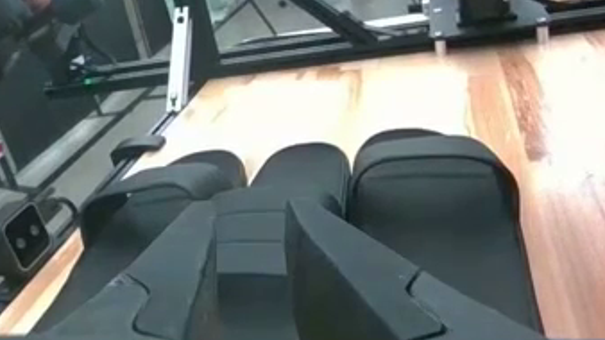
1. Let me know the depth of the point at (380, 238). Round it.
I'd estimate 15 inches.
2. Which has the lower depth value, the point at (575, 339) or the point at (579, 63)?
The point at (575, 339) is nearer.
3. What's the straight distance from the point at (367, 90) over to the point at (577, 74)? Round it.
Somewhere around 8 inches.
